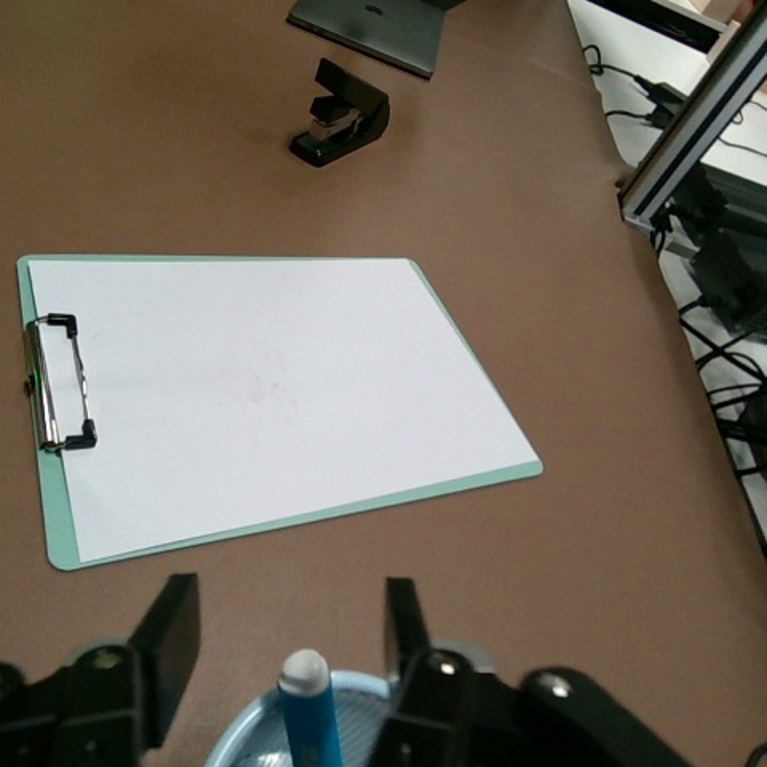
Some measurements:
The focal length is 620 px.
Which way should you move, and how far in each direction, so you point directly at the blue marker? Right 0.1 inches, then down 0.5 inches
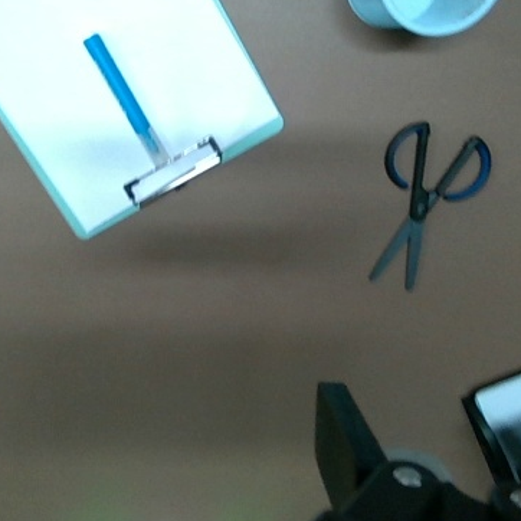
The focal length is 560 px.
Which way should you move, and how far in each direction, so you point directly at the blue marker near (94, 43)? Left 2.9 inches, then up 5.9 inches
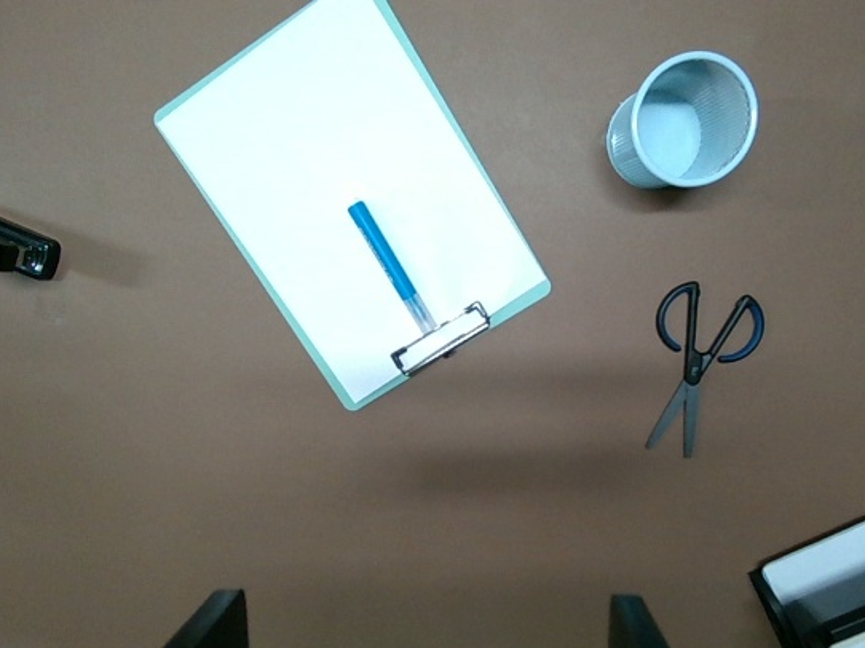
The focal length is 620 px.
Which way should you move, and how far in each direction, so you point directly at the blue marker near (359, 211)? Left 3.3 inches, then up 6.5 inches
